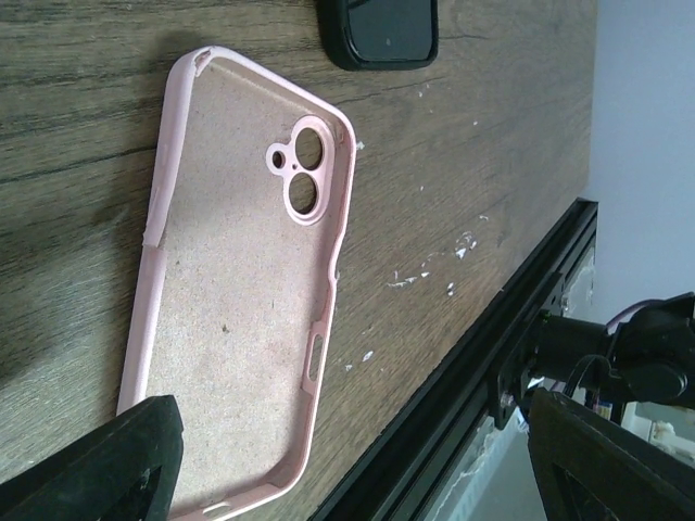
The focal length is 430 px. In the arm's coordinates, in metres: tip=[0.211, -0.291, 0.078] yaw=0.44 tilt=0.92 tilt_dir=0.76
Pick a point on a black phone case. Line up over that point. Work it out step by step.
Black phone case: at (329, 29)
Spot straight below the gripper: (191, 349)
Offset right in the picture: about 0.063 m
Offset up in the picture: about 0.110 m
Picture right, in the arm's axes = (cos(yaw), sin(yaw)) = (cos(0.44), sin(0.44)) = (0.905, 0.426)
Picture up, in the arm's axes = (-sin(yaw), cos(yaw)) = (-0.426, 0.905)
Move = offset right * picture right + offset up * picture up = 0.063 * (0.905, 0.426) + 0.110 * (-0.426, 0.905) = (0.010, 0.126) m
Goal = tip + move = (0.211, -0.291) + (0.010, 0.126) = (0.221, -0.165) m
Distance to move = sqrt(0.010^2 + 0.126^2) = 0.126 m
Already lined up (within 0.02 m)? 0.126 >= 0.02, so no
